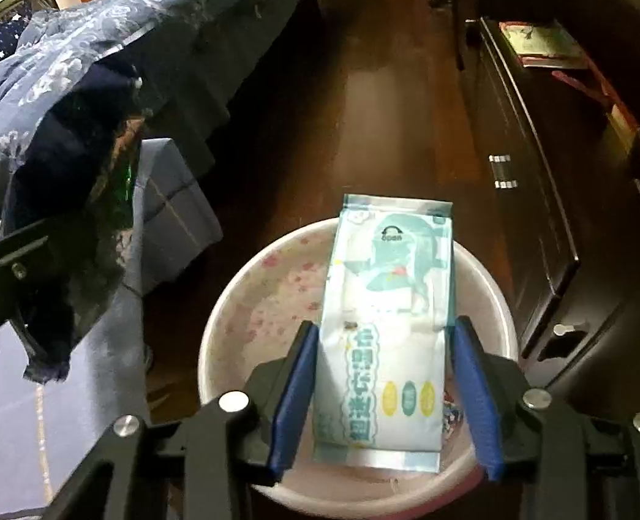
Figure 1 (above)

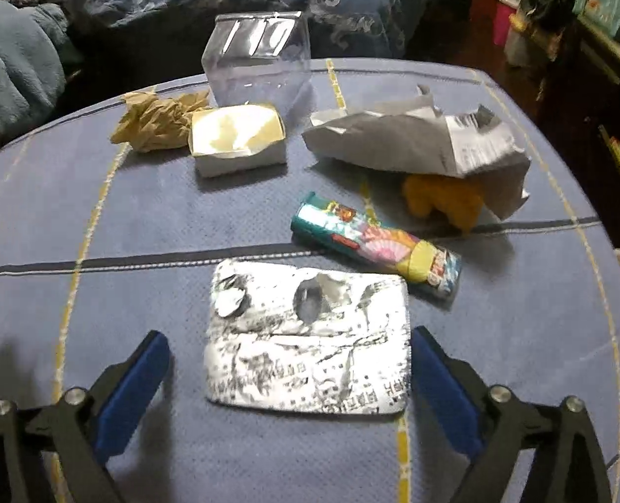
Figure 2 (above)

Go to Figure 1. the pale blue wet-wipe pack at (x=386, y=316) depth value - 5 inches
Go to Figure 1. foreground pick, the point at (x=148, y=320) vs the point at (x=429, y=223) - the point at (x=429, y=223)
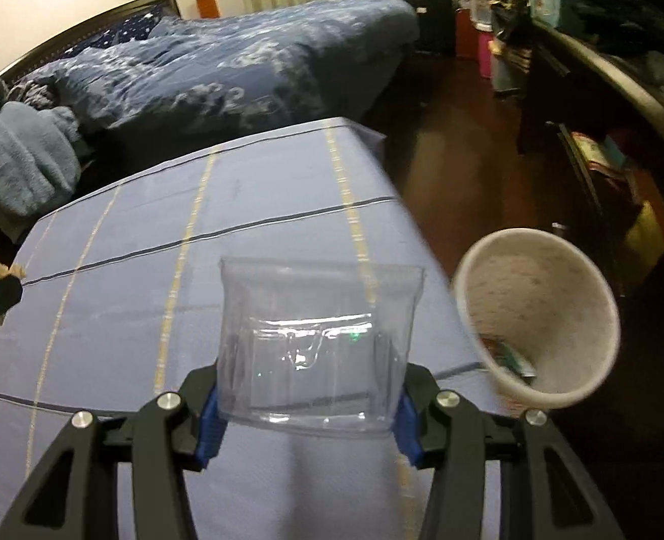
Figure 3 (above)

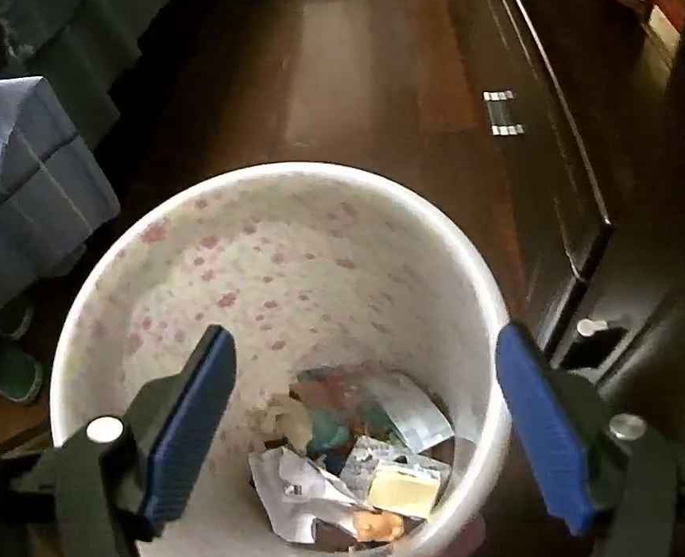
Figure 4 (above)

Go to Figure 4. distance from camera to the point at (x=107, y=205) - 20 inches
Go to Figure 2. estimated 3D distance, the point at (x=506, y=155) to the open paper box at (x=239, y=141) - 5 inches
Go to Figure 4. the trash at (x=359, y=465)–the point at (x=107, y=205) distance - 15 inches
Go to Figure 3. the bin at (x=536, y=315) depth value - 16 inches
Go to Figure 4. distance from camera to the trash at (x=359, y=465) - 14 inches
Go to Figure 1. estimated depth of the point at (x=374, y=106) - 44 inches
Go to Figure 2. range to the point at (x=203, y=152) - 6 inches
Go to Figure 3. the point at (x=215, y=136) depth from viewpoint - 20 inches
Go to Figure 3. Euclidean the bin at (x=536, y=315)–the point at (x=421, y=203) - 27 inches
